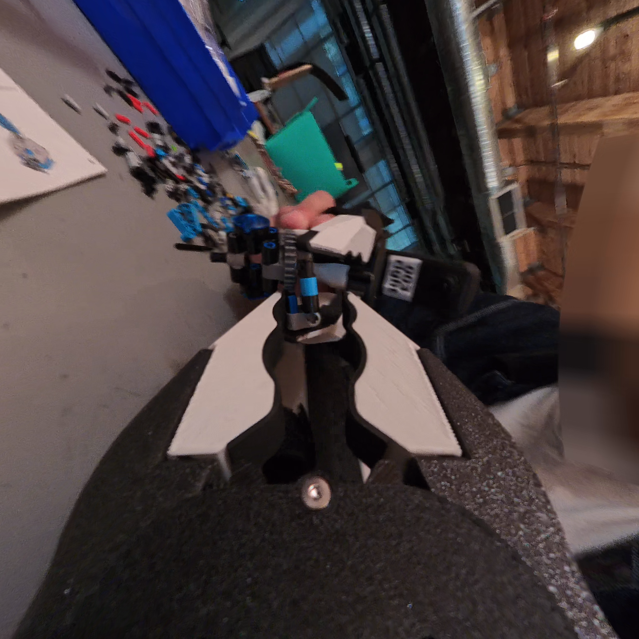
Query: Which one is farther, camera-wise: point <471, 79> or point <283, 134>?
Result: Point <471, 79>
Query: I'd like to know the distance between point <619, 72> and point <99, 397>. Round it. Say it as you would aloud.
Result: Four hundred centimetres
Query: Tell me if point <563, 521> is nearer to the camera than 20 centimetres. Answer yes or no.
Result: No
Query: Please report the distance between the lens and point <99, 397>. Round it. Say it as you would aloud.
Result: Thirteen centimetres
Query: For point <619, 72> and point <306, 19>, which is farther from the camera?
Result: Point <306, 19>
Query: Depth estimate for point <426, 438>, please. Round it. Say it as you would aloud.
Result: Seven centimetres
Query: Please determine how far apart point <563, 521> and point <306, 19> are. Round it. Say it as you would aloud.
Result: Seven hundred eleven centimetres
